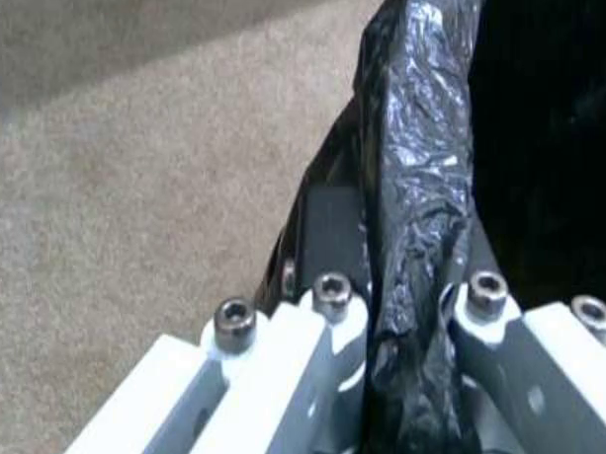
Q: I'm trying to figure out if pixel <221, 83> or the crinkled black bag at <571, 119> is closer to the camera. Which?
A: the crinkled black bag at <571, 119>
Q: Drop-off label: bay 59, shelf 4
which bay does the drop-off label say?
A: The label says bay 59.
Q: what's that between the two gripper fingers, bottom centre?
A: It's a shiny, crinkled piece of black plastic bag.
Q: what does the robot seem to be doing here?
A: It seems to be gripping the edge of a black plastic bag, maybe to lift it or hold it open.
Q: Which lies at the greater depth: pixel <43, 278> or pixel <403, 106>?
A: pixel <43, 278>
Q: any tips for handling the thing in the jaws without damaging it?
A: Keep a firm pinch on it but move slowly and avoid sharp tugs, since thin film can tear.
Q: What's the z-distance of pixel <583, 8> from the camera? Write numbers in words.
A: seventeen centimetres
